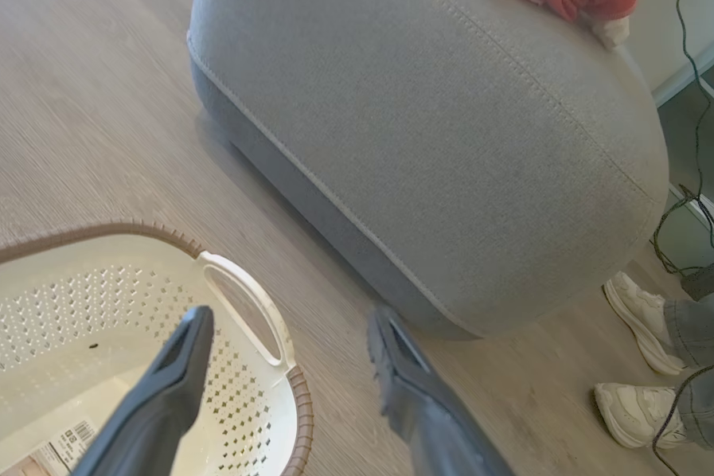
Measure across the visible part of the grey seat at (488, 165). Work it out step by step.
Actual size ≈ 45.4 cm
Edge pixels: (254, 165), (667, 165)
Size in the image = 667 − 254 = 413 px
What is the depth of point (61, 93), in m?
0.52
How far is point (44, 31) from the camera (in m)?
0.56
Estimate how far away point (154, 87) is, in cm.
60.6
